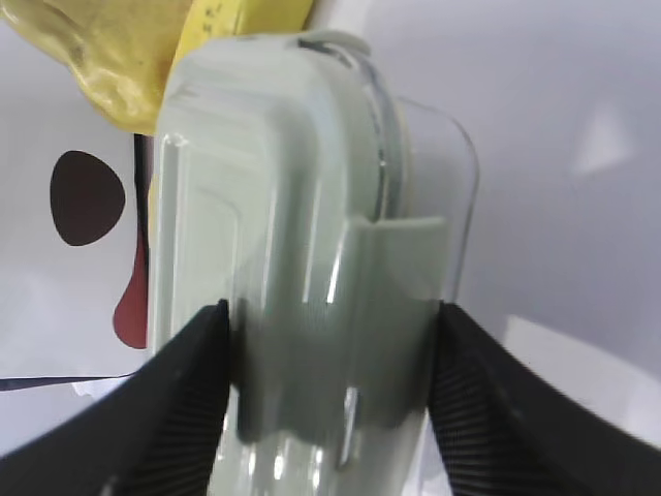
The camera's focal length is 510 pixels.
Q: Work out whether the lunch box at (x=301, y=259) or the surface at (x=132, y=186) is the more distant one.
A: The surface at (x=132, y=186).
Q: What depth would a depth sensor at the camera report for the surface at (x=383, y=381) in centimeters?
A: 9.9 cm.
Q: Camera-to-surface at (x=578, y=24) range in centimeters?
A: 11.7 cm.
Q: The surface at (x=609, y=50) closer than the surface at (x=117, y=443)?
A: No.
Q: Straight-line distance, the surface at (x=117, y=443) to the lunch box at (x=301, y=259) in centimeters?
A: 4.1 cm.
Q: Distance of the surface at (x=132, y=186) relative to the surface at (x=609, y=50) in centimeters?
A: 27.7 cm.
